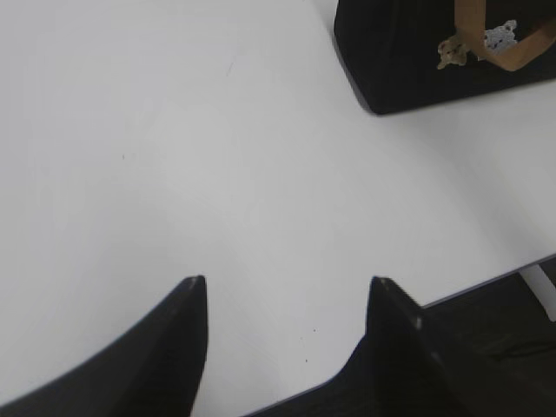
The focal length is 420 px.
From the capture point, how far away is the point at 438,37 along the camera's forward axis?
0.38 metres

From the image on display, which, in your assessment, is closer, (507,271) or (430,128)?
(507,271)

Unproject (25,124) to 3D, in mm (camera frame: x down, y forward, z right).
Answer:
(-69, 412, -244)

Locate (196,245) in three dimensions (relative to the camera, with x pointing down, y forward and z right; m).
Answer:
(0.039, 0.342, -0.067)

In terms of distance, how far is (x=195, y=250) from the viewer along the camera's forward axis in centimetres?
33.9

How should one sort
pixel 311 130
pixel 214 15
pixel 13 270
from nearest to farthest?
pixel 13 270, pixel 311 130, pixel 214 15

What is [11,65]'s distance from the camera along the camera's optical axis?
1.509ft

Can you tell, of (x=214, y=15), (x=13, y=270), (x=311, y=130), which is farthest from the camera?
(x=214, y=15)

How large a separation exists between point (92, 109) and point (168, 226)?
0.536ft

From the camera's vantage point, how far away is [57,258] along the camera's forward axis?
334mm

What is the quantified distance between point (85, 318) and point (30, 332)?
3.7 cm

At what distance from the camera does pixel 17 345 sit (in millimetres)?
297

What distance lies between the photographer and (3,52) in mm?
473

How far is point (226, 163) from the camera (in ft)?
1.28

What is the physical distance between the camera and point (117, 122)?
41.6 cm

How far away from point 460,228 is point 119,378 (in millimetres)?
334

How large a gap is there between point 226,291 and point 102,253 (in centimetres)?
10.4

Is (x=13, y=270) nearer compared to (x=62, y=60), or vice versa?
(x=13, y=270)

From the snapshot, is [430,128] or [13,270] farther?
[430,128]

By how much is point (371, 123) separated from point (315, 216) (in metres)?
0.12

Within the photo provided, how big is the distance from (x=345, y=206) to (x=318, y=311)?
0.317ft

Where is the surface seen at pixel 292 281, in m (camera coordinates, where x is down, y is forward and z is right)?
(0.065, 0.326, 0.009)

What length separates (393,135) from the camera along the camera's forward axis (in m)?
0.41
